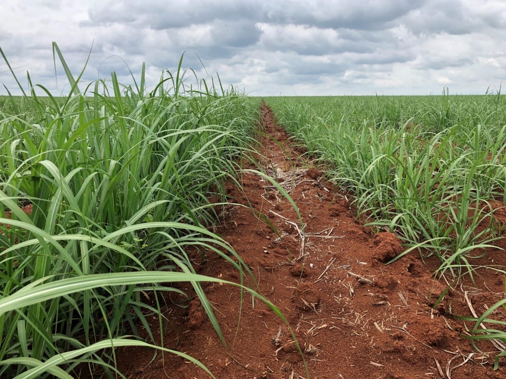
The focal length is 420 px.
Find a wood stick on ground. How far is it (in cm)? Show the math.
Position in the image: (297, 227)
Opposite edges: (271, 210), (305, 244)
Size in the image = √((305 − 271)² + (244 − 210)²) = 48 px
Physical size ≈ 36.0 cm
Depth = focal length × physical size ÷ size in the image = 420 × 36.0 ÷ 48 = 315.0 cm
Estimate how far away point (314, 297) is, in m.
2.469
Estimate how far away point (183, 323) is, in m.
2.229
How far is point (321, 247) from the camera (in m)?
2.964
